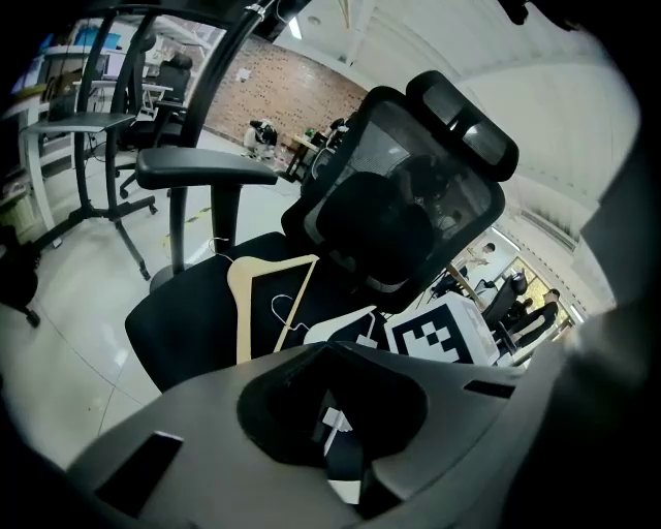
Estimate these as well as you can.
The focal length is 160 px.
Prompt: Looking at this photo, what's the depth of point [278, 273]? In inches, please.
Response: 14.1in

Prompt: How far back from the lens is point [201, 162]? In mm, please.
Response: 148mm

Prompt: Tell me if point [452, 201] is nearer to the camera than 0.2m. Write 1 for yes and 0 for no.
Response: 0

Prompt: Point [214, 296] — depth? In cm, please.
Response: 22.5cm

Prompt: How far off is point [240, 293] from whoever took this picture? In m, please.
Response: 0.253m

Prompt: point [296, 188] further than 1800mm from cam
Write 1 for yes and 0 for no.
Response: 1

